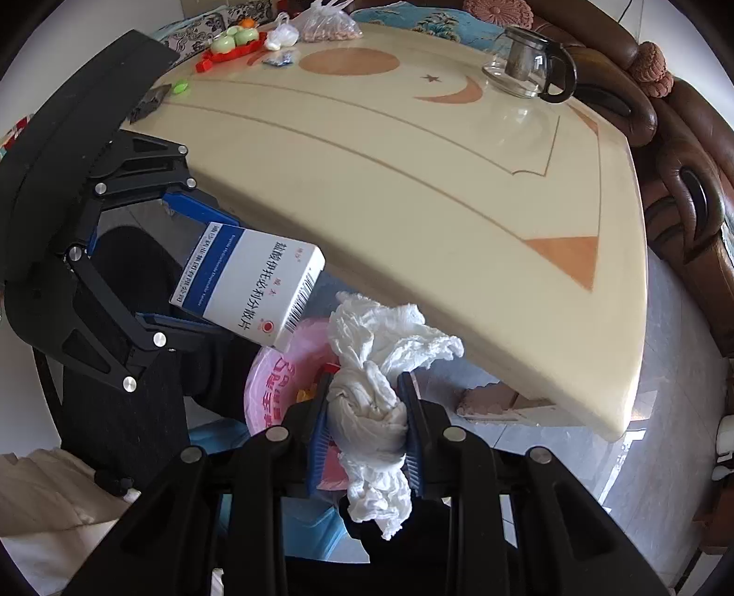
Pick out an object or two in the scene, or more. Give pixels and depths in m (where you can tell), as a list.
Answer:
- glass teapot [528,64]
- pink bag [280,391]: 0.481 m
- crumpled white tissue [374,391]: 0.102 m
- red tray [236,52]

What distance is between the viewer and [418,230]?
0.262m

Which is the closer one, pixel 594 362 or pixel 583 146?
pixel 594 362

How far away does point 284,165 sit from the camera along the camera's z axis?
29.5 centimetres

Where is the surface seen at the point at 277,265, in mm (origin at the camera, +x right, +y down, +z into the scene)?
(-48, -18, 149)

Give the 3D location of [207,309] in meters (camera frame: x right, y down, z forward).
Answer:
(-0.089, 0.006, 0.143)

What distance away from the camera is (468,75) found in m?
0.425

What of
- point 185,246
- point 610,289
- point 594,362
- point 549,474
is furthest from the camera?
point 185,246

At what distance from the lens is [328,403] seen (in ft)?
0.339

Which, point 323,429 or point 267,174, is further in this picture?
point 267,174

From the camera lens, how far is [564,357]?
21.7 centimetres

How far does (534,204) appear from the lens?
11.19 inches

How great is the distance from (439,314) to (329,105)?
0.338m

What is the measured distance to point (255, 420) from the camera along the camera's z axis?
1.214 feet

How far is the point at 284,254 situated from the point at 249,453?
109 mm

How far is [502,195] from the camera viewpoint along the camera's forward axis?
285 millimetres

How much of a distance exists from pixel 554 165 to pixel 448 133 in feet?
0.547

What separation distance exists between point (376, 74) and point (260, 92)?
0.671 feet
